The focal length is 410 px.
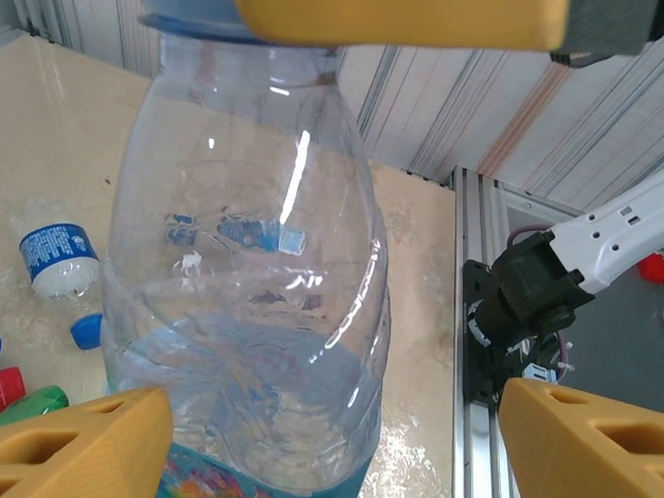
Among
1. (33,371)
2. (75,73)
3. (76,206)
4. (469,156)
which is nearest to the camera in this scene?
(33,371)

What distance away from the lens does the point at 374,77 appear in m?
0.628

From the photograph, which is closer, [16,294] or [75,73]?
[16,294]

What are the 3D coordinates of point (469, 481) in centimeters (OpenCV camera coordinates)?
(13.2, 22.3, 39.4)

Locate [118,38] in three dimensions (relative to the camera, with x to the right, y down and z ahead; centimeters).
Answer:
(-34.9, -34.2, 66.1)

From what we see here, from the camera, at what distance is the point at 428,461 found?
39.5 centimetres

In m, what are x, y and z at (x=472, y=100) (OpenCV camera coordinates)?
(0.213, -0.225, 0.625)

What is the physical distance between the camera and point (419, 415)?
0.421 m

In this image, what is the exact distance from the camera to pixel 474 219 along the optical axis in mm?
636

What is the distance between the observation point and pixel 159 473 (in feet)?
0.296

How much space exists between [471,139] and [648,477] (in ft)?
2.219

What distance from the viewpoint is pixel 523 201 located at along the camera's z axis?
699 millimetres

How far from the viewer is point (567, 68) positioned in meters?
0.564

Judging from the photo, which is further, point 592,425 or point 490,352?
point 490,352

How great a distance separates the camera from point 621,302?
2.028 feet

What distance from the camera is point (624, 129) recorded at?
612mm

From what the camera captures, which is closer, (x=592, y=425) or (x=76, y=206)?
(x=592, y=425)

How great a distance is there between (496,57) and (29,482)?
655 mm

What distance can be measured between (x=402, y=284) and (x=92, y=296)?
33.9 centimetres

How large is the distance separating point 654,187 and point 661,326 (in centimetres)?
37.4

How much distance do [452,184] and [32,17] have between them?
28.58 inches

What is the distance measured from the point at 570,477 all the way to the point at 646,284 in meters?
0.755

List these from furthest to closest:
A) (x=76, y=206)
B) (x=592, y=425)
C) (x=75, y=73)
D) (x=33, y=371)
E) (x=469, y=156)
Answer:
(x=469, y=156) > (x=75, y=73) > (x=76, y=206) > (x=33, y=371) > (x=592, y=425)
